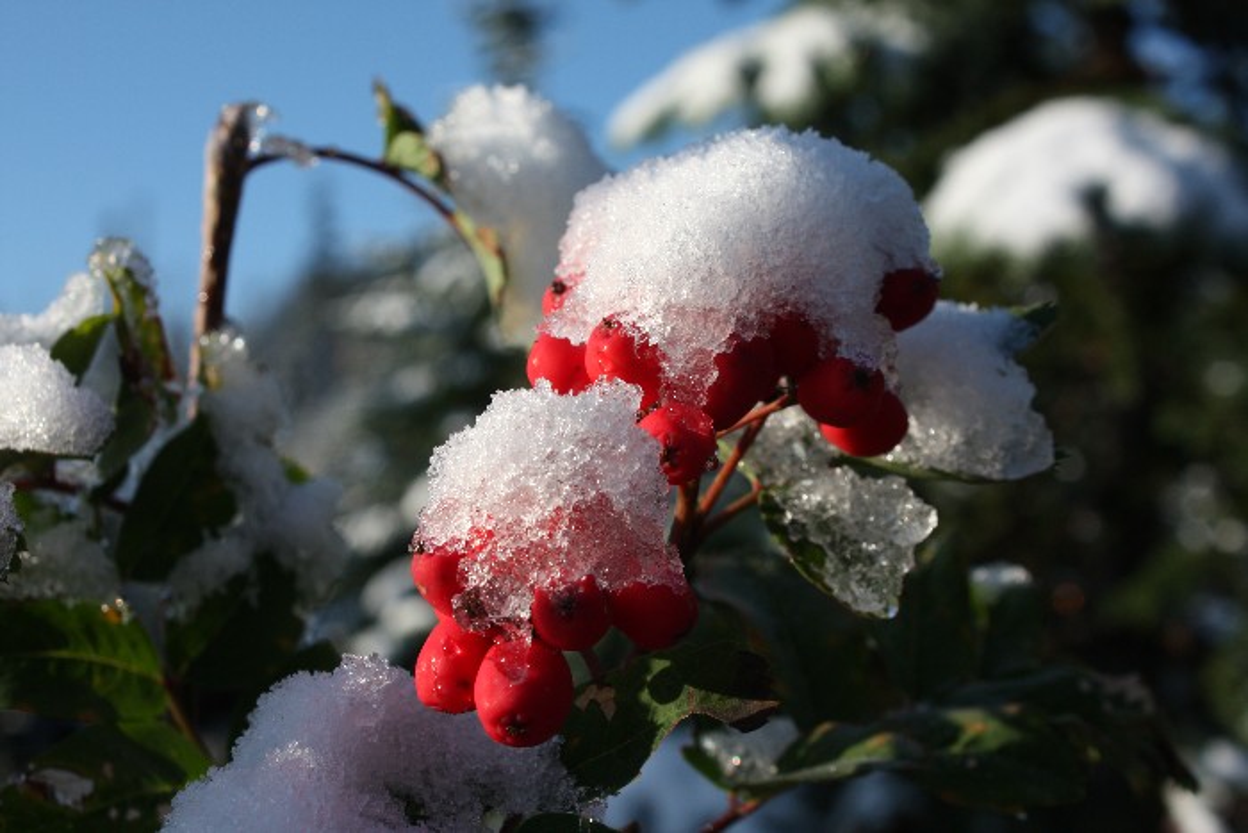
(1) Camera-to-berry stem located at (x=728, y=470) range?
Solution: 16.0 cm
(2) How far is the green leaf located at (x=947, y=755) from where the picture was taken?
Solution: 18.4 cm
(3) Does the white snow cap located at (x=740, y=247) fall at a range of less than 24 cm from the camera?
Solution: Yes
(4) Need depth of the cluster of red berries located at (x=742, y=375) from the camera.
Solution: 14.2 cm
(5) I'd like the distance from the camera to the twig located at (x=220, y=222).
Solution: 20.0 cm
